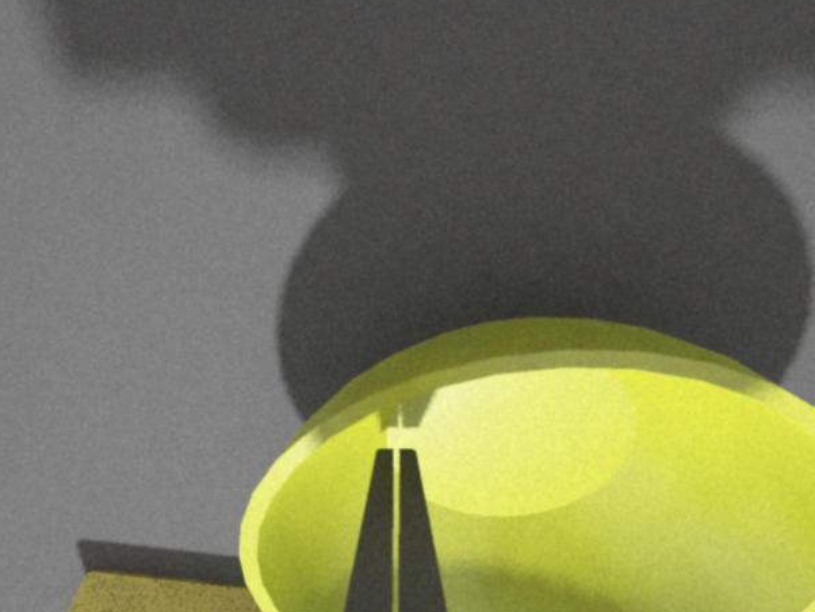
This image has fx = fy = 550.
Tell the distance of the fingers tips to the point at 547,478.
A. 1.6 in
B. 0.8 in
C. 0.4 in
A
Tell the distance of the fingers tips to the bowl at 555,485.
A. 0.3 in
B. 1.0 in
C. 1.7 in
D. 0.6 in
C
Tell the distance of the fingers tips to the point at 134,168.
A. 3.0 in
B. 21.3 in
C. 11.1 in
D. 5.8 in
A
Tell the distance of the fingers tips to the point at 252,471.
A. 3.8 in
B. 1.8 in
B
